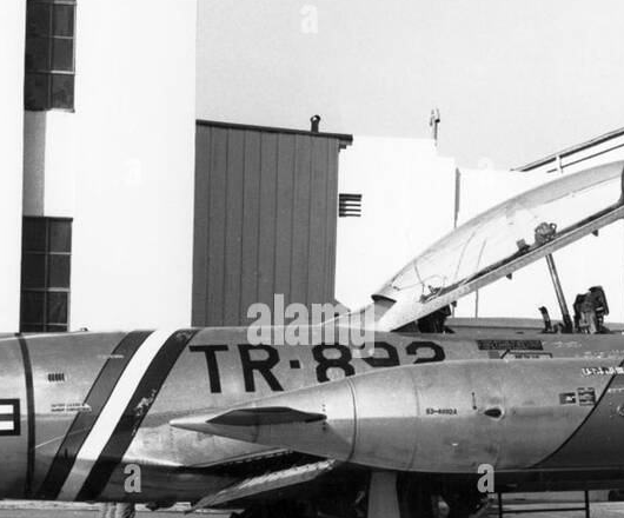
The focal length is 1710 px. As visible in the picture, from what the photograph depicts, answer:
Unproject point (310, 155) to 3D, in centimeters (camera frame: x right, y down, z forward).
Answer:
(-4, -209, 3508)

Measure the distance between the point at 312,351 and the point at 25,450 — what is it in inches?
111

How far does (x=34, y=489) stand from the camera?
568 inches

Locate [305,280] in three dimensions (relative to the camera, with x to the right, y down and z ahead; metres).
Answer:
(-0.13, 0.44, 34.37)

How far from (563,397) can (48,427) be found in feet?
14.4

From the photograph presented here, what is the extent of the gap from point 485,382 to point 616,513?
17596 millimetres

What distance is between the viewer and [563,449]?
12605 millimetres

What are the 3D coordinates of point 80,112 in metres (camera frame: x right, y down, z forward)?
(-3.87, -2.44, 28.86)

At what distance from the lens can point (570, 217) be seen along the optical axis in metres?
15.8

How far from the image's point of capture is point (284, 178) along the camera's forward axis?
114ft

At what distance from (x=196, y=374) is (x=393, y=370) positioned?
2583 mm

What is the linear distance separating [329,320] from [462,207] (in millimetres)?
22873

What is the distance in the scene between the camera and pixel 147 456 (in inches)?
572

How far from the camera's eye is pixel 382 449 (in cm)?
1239

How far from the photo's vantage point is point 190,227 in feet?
95.0

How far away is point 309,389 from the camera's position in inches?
503

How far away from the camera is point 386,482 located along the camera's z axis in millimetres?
13665
